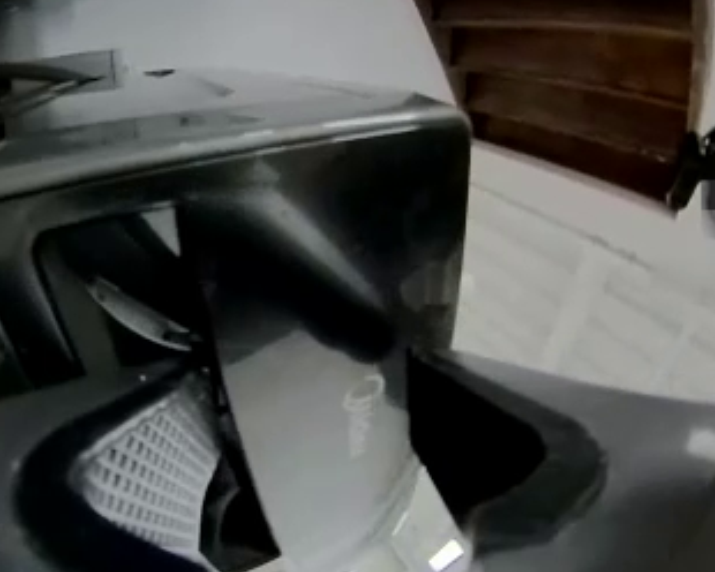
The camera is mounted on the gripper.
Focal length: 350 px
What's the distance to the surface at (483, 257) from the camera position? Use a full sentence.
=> The distance from the camera to the surface at (483, 257) is 2.408 m.
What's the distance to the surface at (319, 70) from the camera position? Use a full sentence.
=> The distance from the camera to the surface at (319, 70) is 1.324 m.
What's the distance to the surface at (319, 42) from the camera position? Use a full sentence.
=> The distance from the camera to the surface at (319, 42) is 1.237 m.
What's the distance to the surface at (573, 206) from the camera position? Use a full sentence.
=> The distance from the camera to the surface at (573, 206) is 1.510 m.
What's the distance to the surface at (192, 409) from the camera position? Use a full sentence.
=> The distance from the camera to the surface at (192, 409) is 0.081 m.
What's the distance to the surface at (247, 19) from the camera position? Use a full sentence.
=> The distance from the camera to the surface at (247, 19) is 1.035 m.
